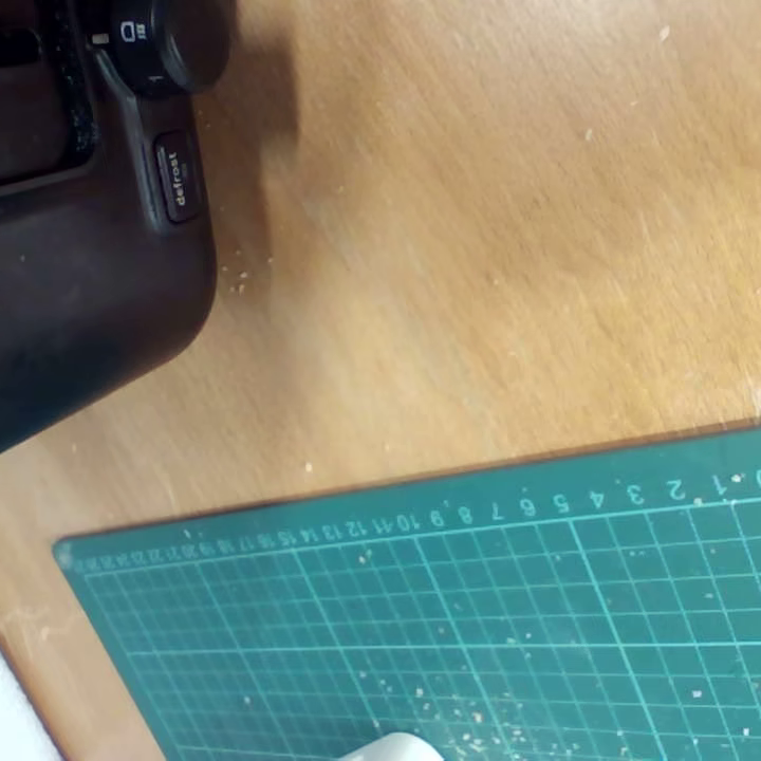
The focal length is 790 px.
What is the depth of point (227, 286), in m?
0.352
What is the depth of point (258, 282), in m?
0.342
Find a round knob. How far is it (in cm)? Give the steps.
Location: (196, 45)
Endpoints: (111, 48), (229, 48)
Apparent size = 229 − 111 = 118 px
Actual size ≈ 3.6 cm
Depth = focal length × actual size ÷ apparent size = 790 × 3.6 ÷ 118 = 24.1 cm
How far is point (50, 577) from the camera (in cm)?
52.4
